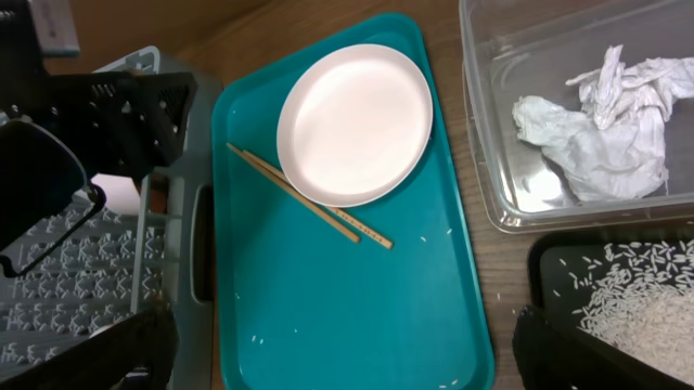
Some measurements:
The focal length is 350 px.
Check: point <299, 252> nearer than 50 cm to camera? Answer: yes
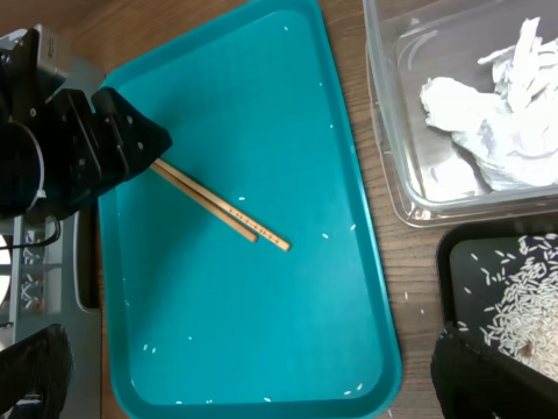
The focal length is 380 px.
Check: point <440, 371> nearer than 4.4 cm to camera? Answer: no
